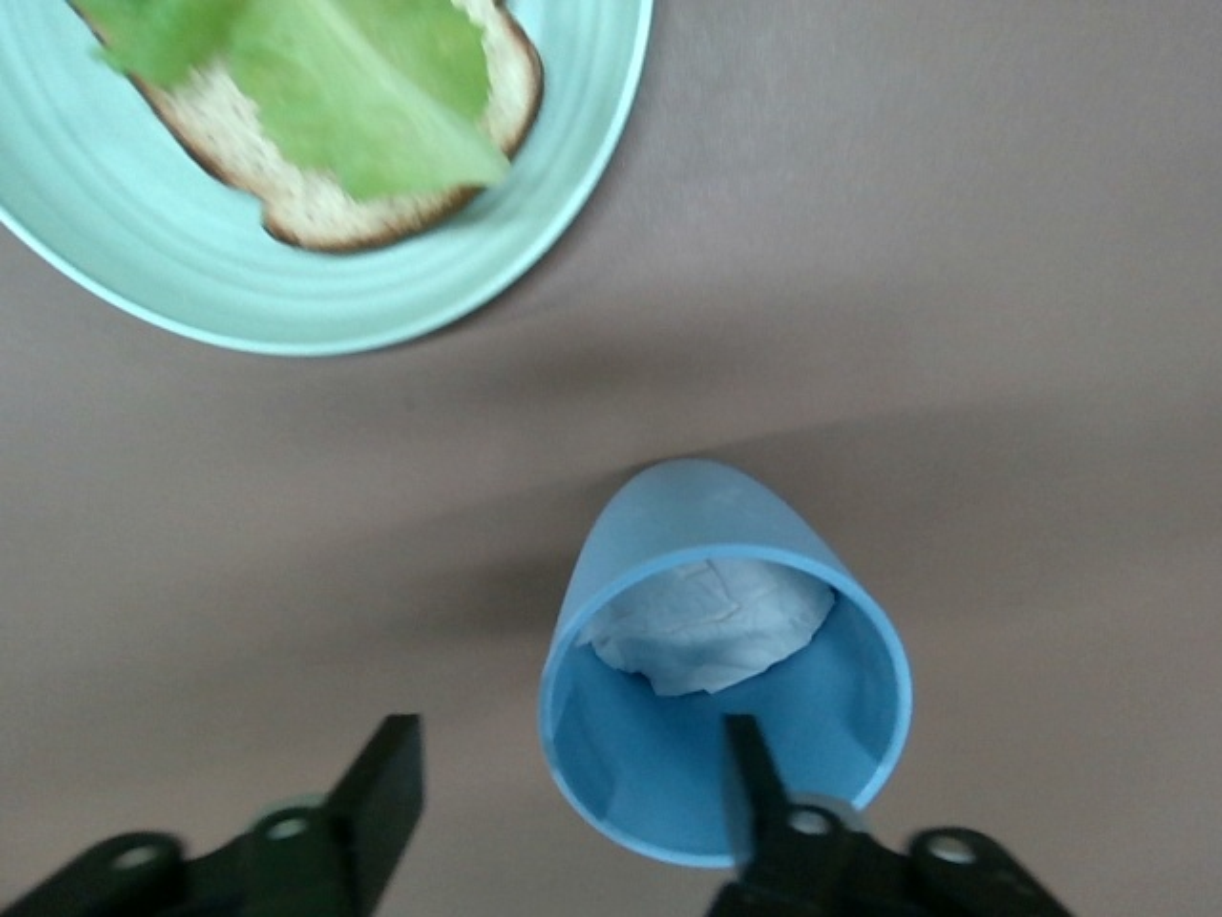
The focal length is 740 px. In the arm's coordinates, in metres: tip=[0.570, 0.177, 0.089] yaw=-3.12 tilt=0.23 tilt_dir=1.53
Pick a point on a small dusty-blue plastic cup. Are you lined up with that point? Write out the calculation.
Small dusty-blue plastic cup: at (634, 755)
Going straight down, the gripper lands at: (570, 746)
Error right in the image ≈ 0.015 m
Error up in the image ≈ -0.021 m
Image right, in the arm's axes = (cos(yaw), sin(yaw)) = (cos(-3.12), sin(-3.12)) = (-1.000, -0.022)
Image up, in the arm's axes = (-sin(yaw), cos(yaw)) = (0.022, -1.000)
Move = error right × image right + error up × image up = 0.015 × (-1.000, -0.022) + (-0.021) × (0.022, -1.000) = (-0.015, 0.021) m
New position = tip + move = (0.570, 0.177) + (-0.015, 0.021) = (0.555, 0.198) m
Length of the move = √((-0.015)² + 0.021²) = 0.026 m
Lined up (within 0.02 m)? 0.026 ≥ 0.02, so no
